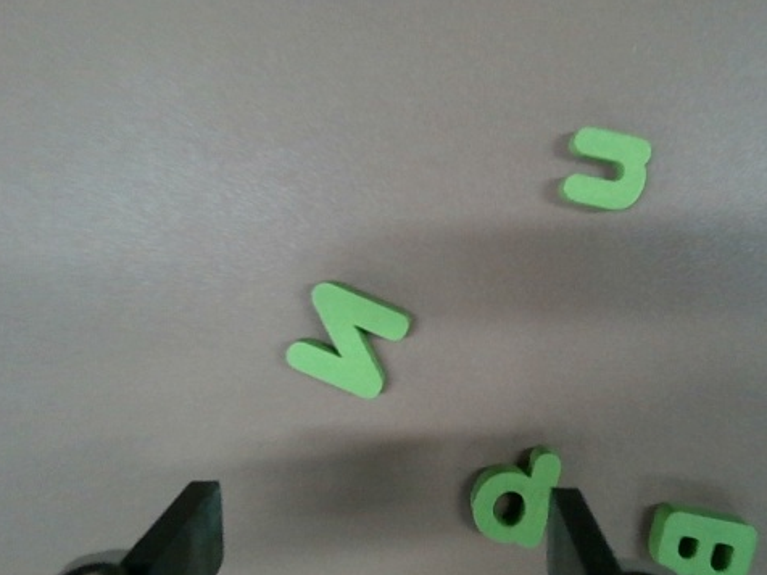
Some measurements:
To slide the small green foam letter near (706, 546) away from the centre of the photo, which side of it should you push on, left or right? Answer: left
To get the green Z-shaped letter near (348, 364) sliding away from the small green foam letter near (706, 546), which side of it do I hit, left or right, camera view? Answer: right
